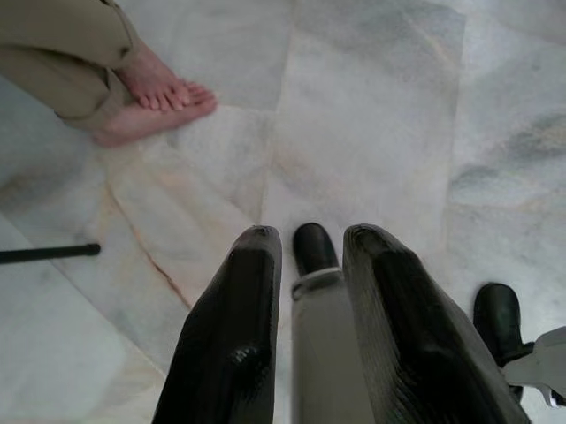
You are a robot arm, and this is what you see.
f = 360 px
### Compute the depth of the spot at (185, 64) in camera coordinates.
70.2 centimeters

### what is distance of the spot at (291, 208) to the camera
66.1 centimeters

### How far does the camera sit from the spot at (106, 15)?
44.0 centimeters

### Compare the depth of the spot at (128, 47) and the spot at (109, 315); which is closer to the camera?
the spot at (128, 47)

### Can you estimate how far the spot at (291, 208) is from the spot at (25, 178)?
55.9 centimeters

